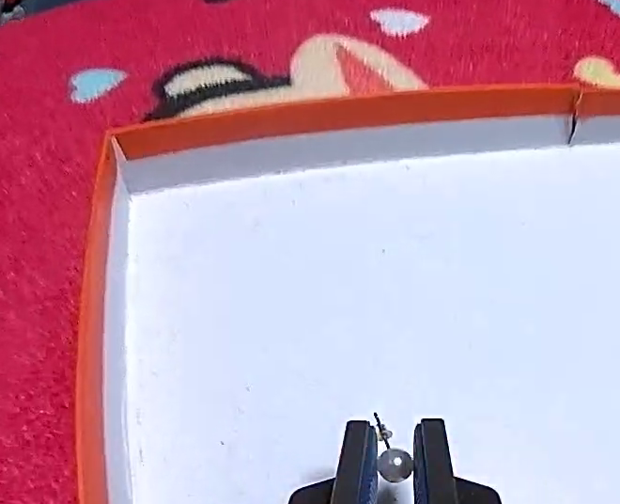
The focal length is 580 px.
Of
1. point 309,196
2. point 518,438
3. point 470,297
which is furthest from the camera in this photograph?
point 309,196

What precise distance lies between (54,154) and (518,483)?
228mm

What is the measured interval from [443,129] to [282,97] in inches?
3.15

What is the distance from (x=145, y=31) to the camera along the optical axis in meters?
0.308

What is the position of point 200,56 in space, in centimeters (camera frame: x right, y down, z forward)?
(-5.9, -10.0, 28.5)

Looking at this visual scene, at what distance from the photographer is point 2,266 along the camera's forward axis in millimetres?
204

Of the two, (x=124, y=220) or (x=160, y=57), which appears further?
(x=160, y=57)

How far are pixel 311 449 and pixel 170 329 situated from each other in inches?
2.33

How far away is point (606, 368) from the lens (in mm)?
165

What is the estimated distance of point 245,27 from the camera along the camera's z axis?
0.302 m

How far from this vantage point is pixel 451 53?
0.281m

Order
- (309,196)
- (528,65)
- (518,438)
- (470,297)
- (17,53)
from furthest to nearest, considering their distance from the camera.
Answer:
(17,53)
(528,65)
(309,196)
(470,297)
(518,438)

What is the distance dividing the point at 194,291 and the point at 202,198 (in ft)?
0.133

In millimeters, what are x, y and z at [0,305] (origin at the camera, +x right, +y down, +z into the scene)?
(-117, 18, 194)

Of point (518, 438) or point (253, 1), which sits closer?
point (518, 438)

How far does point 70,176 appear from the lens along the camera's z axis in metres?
0.233

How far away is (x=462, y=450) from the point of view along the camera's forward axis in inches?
5.97

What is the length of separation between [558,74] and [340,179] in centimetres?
14.2

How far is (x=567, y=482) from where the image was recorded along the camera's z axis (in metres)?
0.143

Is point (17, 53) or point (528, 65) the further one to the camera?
point (17, 53)

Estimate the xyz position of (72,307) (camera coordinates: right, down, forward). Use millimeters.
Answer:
(-84, 18, 191)

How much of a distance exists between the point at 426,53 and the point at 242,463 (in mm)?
220

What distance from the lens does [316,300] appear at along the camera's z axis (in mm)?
184
